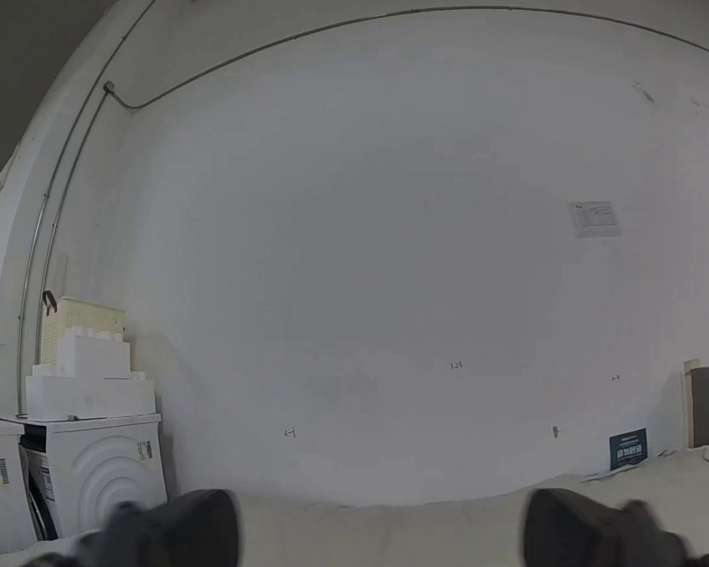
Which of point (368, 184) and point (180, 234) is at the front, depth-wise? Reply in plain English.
Should be point (368, 184).
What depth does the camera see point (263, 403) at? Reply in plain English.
It's 122 cm away.
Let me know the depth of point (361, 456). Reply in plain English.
I'd say 107 cm.
